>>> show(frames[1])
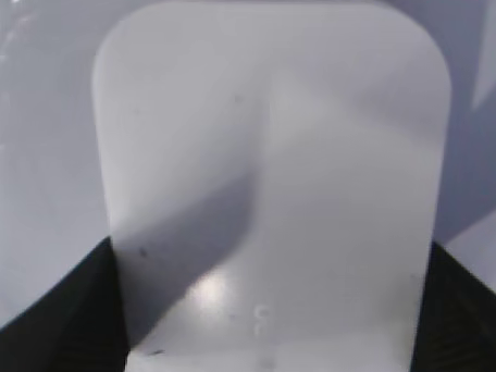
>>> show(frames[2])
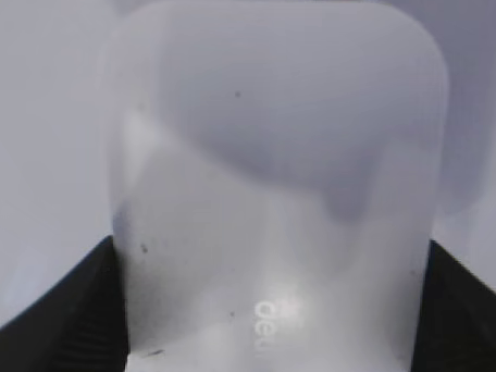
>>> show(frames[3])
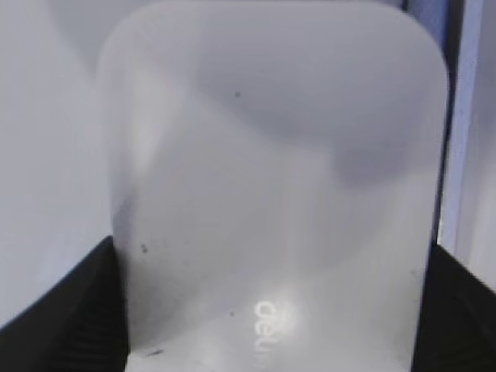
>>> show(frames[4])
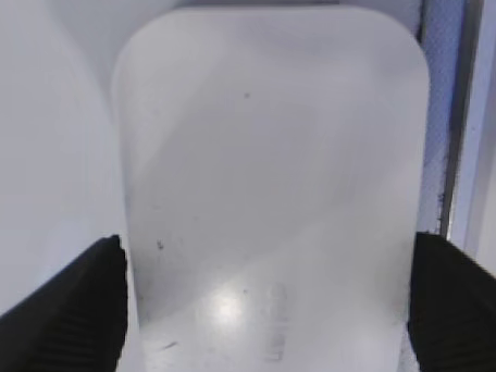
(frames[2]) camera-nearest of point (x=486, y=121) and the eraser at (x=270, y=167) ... the eraser at (x=270, y=167)
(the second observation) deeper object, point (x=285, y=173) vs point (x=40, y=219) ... point (x=40, y=219)
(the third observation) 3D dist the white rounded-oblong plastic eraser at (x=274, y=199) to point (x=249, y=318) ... 0.03 m
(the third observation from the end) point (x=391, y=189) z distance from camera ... 0.10 m
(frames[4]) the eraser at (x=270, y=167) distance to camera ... 0.11 m
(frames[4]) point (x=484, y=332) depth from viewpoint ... 0.08 m
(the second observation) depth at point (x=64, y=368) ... 0.08 m
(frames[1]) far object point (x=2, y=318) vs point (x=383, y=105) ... point (x=2, y=318)
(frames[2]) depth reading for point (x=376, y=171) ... 0.10 m
